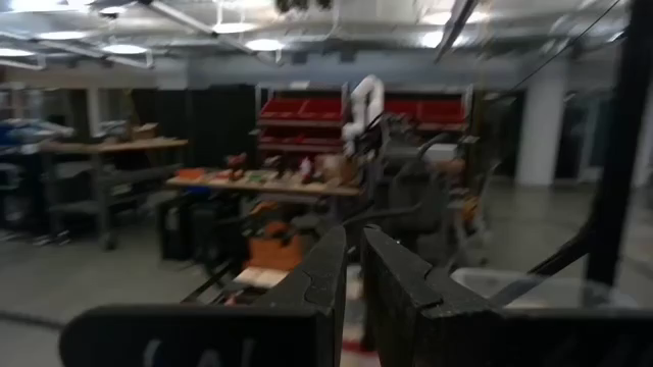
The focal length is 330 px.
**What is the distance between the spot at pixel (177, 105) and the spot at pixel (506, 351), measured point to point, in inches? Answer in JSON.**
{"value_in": 197.7}

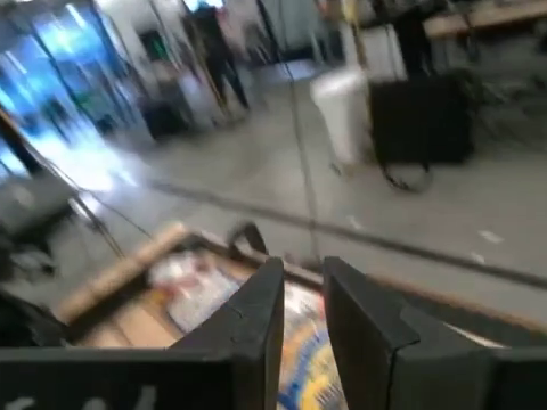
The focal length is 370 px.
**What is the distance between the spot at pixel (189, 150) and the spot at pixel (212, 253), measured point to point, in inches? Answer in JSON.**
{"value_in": 157.6}

